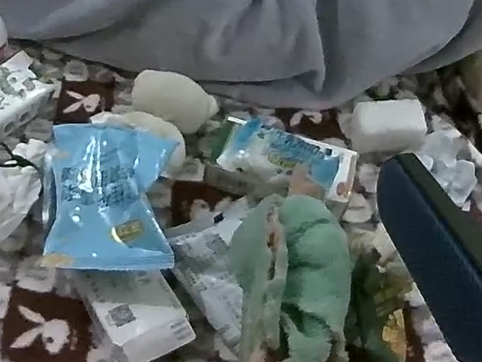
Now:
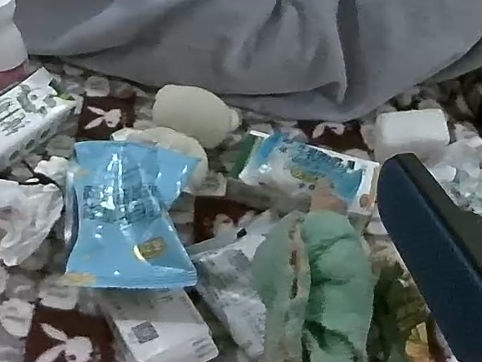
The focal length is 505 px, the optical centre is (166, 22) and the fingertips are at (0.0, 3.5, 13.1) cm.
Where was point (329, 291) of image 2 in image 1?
[307, 275]
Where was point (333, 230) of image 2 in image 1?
[311, 214]
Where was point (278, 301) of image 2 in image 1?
[256, 283]
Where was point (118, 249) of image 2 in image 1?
[96, 231]
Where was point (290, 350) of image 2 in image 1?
[268, 331]
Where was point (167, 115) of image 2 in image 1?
[146, 100]
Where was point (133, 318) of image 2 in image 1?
[110, 300]
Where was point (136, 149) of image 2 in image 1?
[115, 132]
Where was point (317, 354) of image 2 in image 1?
[295, 336]
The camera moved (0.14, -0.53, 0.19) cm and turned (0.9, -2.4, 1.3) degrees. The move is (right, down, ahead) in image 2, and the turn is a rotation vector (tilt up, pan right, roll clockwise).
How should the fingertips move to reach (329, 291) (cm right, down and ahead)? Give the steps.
Same point in image 1: (307, 275)
Lens distortion: too large to triangulate
Depth ≈ 20.2 cm
Right of the camera ≈ 7.6 cm
Down from the camera ≈ 12.5 cm
From the fingertips = (right, down, depth) − fingertips = (7.6, 12.5, 20.2) − (0.0, 3.5, 13.1) = (7.6, 9.0, 7.1) cm
Would closing now pinch that exact spot? no
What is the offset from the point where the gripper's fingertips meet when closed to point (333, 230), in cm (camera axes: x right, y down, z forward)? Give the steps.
Same point in image 1: (311, 214)
Lens distortion: too large to triangulate
Depth ≈ 23.1 cm
Right of the camera ≈ 8.5 cm
Down from the camera ≈ 10.6 cm
From the fingertips = (right, down, depth) − fingertips = (8.5, 10.6, 23.1) − (0.0, 3.5, 13.1) = (8.5, 7.1, 10.0) cm
Would closing now pinch that exact spot? no
